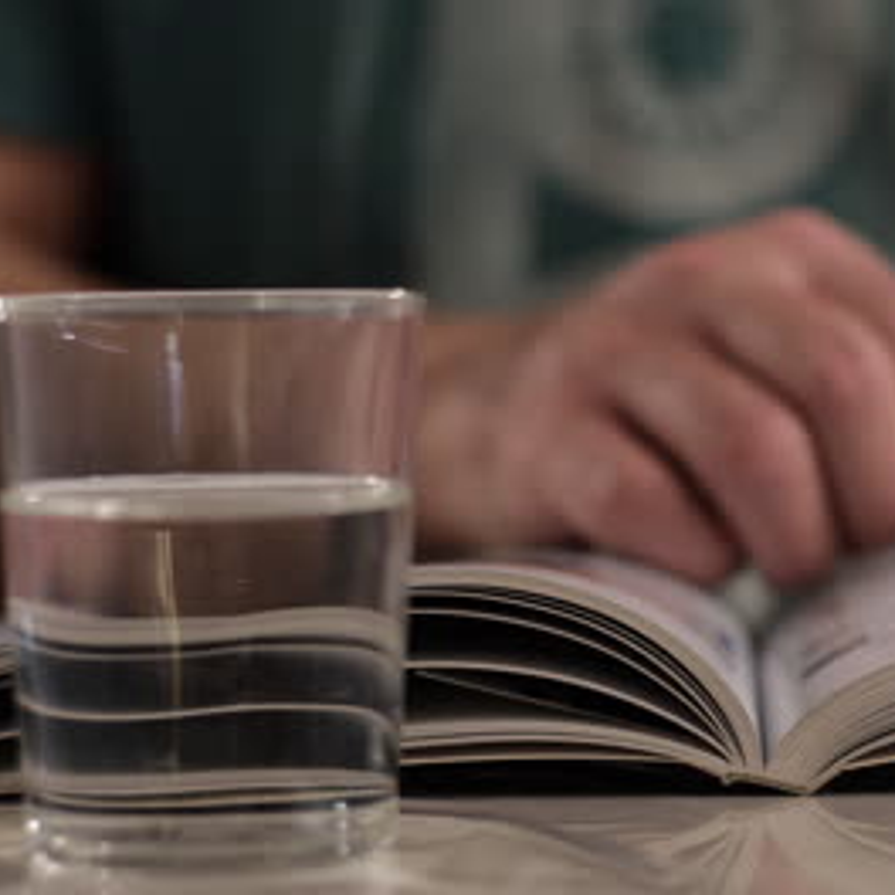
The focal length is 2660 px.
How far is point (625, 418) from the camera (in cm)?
65.2
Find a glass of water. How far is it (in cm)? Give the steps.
Location: (205, 564)
Opposite edges: (205, 293), (211, 856)
Span in the image = sqrt((211 - 205)^2 + (856 - 293)^2) = 563 px
Real span: about 9.4 cm
Distance = focal length * real span / span in the image = 2660 * 9.4 / 563 = 44.4 cm
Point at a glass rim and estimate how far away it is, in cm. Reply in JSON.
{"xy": [201, 303], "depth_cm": 44.2}
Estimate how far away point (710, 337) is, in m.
0.648
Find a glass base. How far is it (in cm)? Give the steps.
Location: (211, 835)
Opposite edges: (28, 842), (394, 832)
Span in the image = sqrt((394 - 28)^2 + (842 - 832)^2) = 366 px
Real span: about 6.1 cm
Distance = focal length * real span / span in the image = 2660 * 6.1 / 366 = 44.3 cm
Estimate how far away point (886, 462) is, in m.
0.634
